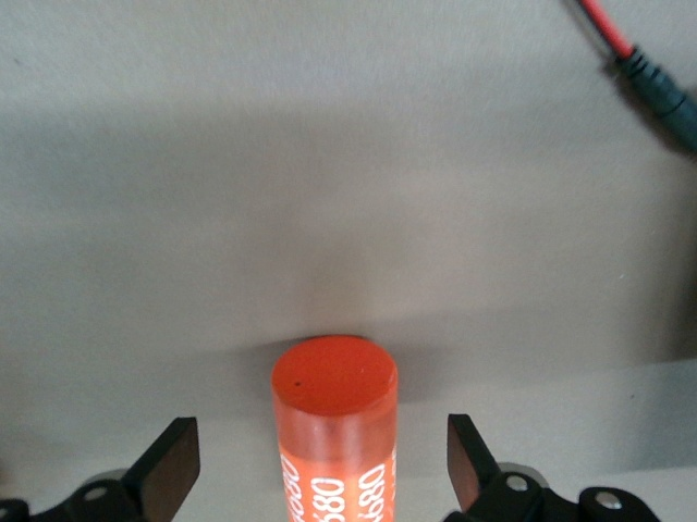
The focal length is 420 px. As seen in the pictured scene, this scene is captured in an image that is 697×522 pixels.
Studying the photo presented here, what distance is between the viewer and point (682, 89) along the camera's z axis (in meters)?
0.138

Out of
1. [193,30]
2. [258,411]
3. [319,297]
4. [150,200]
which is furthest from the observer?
[258,411]

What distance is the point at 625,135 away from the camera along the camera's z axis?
14.7cm

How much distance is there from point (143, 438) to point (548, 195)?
20.2 centimetres

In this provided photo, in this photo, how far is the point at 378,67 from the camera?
134 millimetres

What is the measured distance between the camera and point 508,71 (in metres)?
0.136

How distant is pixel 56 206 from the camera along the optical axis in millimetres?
146

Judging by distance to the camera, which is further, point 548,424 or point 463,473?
point 548,424

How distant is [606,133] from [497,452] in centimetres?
15.4

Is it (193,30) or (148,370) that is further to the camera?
(148,370)

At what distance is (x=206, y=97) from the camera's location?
13.4cm

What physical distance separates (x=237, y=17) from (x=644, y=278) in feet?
0.589

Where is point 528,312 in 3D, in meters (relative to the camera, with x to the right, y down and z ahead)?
(0.074, 0.020, 0.175)

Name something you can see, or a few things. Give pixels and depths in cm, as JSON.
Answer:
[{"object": "orange cylinder", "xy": [334, 419], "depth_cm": 14.0}]

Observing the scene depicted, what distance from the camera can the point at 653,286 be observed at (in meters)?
0.173

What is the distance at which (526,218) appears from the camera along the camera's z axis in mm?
158

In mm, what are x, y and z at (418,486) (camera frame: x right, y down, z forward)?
(34, 114, 216)

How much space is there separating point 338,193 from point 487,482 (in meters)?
0.101
